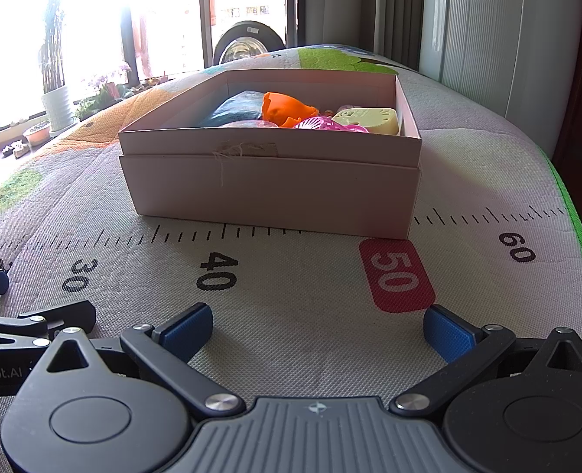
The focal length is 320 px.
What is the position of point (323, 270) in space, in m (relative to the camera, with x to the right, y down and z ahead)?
(0.018, 0.019, 0.177)

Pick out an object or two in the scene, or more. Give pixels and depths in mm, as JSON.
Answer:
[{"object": "pink cardboard box", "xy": [270, 185], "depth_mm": 186}, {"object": "orange toy", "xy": [285, 107], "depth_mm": 251}]

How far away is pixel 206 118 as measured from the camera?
28.8 centimetres

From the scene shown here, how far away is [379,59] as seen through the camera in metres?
0.520

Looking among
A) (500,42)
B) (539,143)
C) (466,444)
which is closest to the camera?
(466,444)

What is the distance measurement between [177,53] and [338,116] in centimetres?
259.1

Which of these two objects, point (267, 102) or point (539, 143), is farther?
point (539, 143)

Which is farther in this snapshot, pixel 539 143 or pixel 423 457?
pixel 539 143

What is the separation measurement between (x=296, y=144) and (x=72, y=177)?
280 millimetres

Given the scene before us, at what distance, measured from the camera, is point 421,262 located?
176mm

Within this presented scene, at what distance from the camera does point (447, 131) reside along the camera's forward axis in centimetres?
31.6

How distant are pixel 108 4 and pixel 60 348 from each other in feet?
9.671

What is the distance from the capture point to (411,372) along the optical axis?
0.409 feet

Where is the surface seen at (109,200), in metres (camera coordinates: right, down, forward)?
(-0.160, -0.031, 0.249)

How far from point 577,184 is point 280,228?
0.745 metres

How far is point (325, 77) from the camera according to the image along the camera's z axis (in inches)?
11.92

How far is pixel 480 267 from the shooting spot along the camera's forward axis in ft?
0.554

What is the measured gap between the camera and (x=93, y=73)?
1939mm
